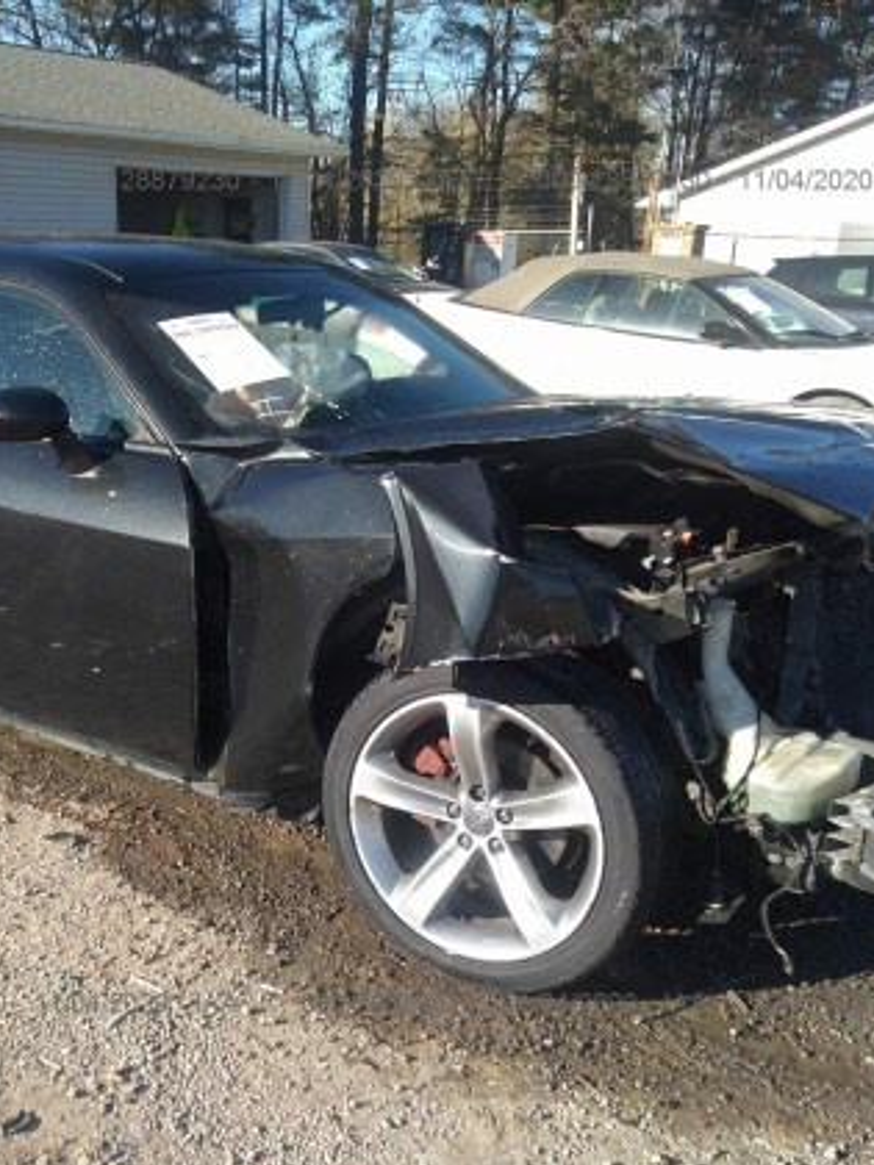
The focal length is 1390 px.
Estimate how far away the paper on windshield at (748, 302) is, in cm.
963.3
